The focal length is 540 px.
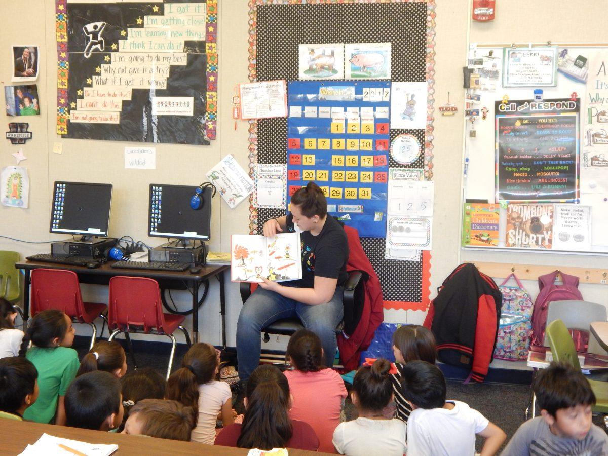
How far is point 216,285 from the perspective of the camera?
3.87 metres

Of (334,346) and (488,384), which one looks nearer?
(334,346)

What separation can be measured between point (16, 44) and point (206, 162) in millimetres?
1674

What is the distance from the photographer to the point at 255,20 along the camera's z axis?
3.62 m

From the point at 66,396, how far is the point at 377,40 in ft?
9.06

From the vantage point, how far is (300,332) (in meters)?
2.32

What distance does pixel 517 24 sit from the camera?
132 inches

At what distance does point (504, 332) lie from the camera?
3.42 m

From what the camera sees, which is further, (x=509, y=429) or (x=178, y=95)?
(x=178, y=95)

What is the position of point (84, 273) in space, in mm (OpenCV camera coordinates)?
(-1391, 287, 3422)

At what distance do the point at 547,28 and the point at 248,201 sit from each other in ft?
7.22

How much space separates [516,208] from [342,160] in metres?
1.15

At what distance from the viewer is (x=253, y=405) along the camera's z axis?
171 cm

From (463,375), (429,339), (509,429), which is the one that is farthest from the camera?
(463,375)

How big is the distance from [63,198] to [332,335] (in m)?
2.12

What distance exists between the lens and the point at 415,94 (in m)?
3.48

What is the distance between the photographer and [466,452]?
178 centimetres

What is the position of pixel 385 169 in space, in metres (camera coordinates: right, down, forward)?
(0.54, -0.39, 3.57)

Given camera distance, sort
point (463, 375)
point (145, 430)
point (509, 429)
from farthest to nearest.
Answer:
point (463, 375) > point (509, 429) > point (145, 430)

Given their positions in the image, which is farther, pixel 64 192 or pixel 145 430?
pixel 64 192

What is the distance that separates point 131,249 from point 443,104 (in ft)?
7.69

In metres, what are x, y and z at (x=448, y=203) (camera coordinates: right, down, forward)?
(0.94, -0.16, 3.52)

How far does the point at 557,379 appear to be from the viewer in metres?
1.69
